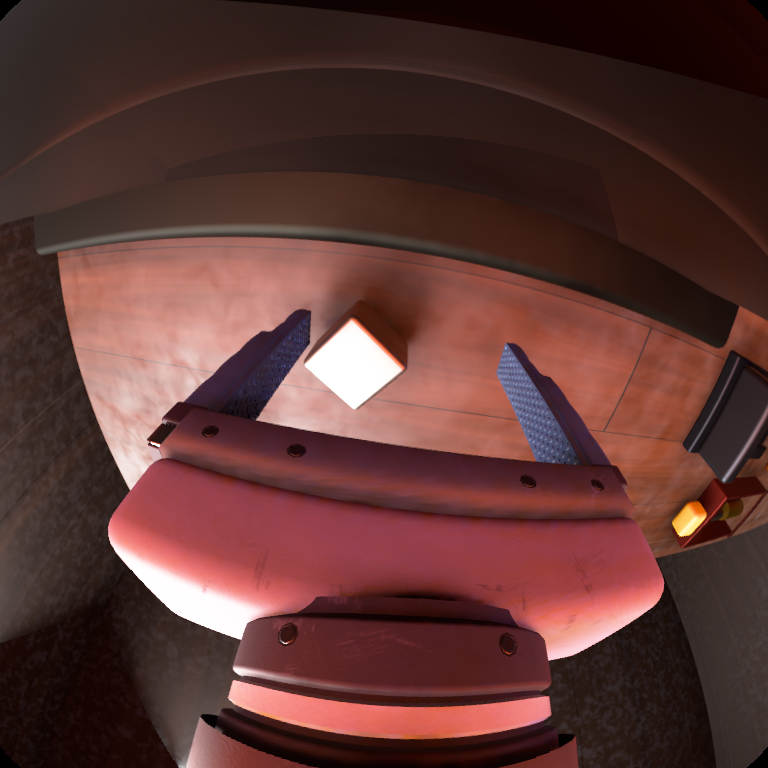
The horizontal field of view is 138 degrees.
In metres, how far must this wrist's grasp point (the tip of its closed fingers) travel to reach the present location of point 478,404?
0.088

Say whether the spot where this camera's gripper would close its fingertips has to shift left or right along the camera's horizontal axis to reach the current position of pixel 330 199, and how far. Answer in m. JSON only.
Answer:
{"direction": "left", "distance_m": 0.044}

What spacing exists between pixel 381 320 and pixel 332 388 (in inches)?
2.23

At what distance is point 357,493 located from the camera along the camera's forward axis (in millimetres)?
65

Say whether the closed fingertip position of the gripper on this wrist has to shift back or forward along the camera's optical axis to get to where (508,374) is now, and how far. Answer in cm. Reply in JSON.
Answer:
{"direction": "back", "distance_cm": 2.0}

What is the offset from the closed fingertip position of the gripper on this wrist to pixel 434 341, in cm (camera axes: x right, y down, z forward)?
(2.1, -0.3, 2.1)

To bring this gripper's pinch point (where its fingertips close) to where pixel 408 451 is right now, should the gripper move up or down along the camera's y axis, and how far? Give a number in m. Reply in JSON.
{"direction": "down", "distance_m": 0.045}

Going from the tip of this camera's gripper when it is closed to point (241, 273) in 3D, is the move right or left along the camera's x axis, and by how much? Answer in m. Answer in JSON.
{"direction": "left", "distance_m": 0.121}

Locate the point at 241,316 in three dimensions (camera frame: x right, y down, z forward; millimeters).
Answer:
(-111, -53, 227)

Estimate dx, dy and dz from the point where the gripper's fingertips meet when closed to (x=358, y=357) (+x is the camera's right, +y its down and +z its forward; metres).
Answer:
(-0.031, 0.012, -0.012)

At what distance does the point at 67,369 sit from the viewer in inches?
42.24

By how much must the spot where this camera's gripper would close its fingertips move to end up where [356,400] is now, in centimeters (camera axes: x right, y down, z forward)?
(-3.3, 3.9, 0.4)

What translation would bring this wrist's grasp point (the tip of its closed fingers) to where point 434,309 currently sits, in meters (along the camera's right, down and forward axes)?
(0.020, -0.024, 0.010)

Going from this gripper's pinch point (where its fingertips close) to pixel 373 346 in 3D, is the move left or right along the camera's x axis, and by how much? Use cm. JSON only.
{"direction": "left", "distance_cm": 2.2}

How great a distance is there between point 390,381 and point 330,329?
5.4cm

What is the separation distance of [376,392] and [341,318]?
0.054 metres

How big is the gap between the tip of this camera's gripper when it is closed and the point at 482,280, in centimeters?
6.7

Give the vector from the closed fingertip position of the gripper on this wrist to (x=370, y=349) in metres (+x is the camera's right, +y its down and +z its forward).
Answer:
(-0.023, 0.007, -0.015)

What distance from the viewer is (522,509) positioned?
65 mm

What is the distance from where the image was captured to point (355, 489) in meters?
0.066
